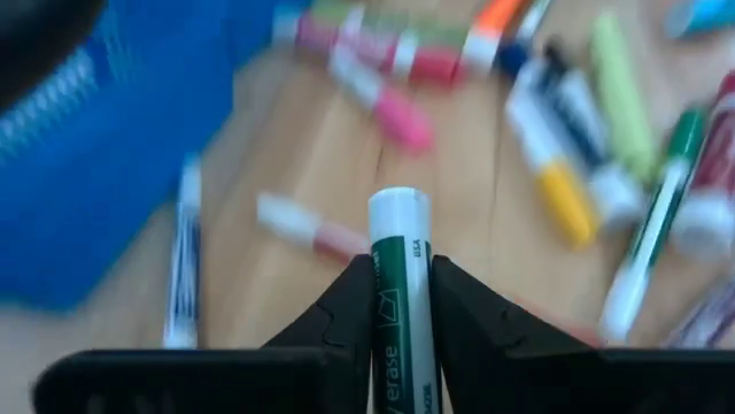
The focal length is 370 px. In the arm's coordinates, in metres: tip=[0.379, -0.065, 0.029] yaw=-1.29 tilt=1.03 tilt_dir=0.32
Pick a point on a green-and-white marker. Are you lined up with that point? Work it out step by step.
Green-and-white marker: pixel (400, 265)
Where the gripper would land, going straight down: (404, 275)
Gap right in the image ≈ -0.002 m
Gap up in the image ≈ -0.006 m (measured parallel to the ground, though from here the point appears above the landing spot)
Image right, in the arm's axes = (cos(yaw), sin(yaw)) = (cos(-1.29), sin(-1.29)) = (0.277, -0.961)
Image up, in the arm's axes = (-sin(yaw), cos(yaw)) = (0.961, 0.277)
Move = gap right · image right + gap up · image up = -0.002 · (0.277, -0.961) + (-0.006) · (0.961, 0.277) = (-0.006, 0.000) m
Goal = tip + move = (0.379, -0.065) + (-0.006, 0.000) = (0.373, -0.065) m
Length of the move = √((-0.006)² + 0.000²) = 0.006 m
Lined up (within 0.02 m)? 0.006 < 0.02, so yes
